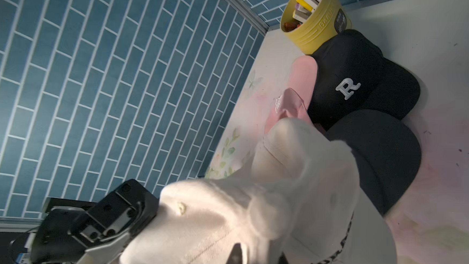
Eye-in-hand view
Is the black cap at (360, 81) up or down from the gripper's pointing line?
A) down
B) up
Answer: B
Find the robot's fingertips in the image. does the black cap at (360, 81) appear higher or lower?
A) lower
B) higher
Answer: B
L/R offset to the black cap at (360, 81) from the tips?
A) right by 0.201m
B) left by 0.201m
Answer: A
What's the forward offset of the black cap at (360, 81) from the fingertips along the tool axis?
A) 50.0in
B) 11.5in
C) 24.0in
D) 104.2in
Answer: B
